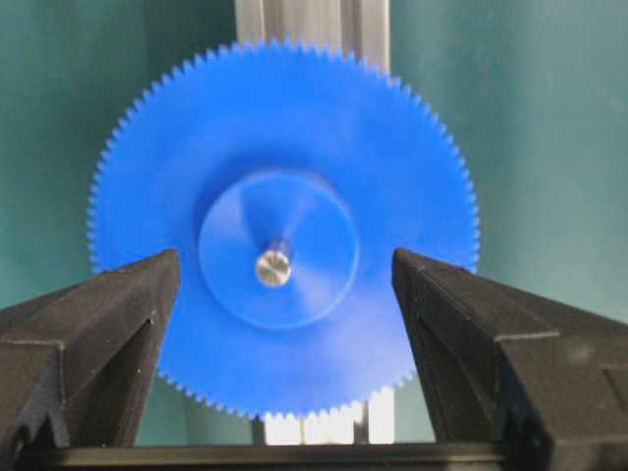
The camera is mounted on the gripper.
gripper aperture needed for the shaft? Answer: 1.2 centimetres
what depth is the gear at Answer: 22.8 centimetres
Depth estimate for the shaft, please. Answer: 21.6 centimetres
